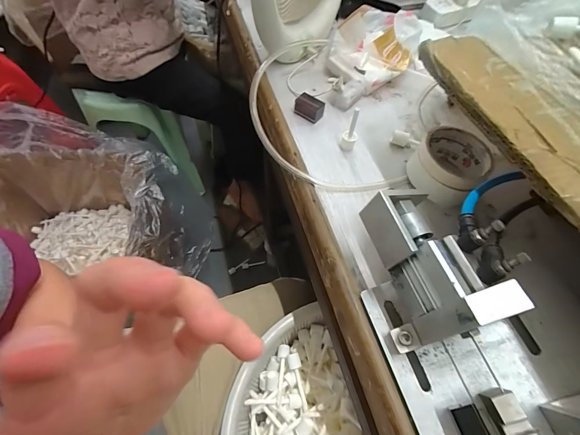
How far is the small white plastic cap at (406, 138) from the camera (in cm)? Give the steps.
Endpoints: (392, 135), (419, 144)
Actual size ~ 3.9 cm
Size in the image = sqrt((419 - 392)**2 + (144 - 135)**2) = 28 px
Focal length ~ 300 px
Distance from the camera = focal length * actual size / size in the image = 300 * 3.9 / 28 = 41.8 cm
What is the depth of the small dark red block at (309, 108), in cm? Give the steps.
Endpoints: (295, 99), (322, 115)
Actual size ~ 4.6 cm
Size in the image = sqrt((322 - 295)**2 + (115 - 99)**2) = 31 px
Distance from the camera = focal length * actual size / size in the image = 300 * 4.6 / 31 = 44.5 cm
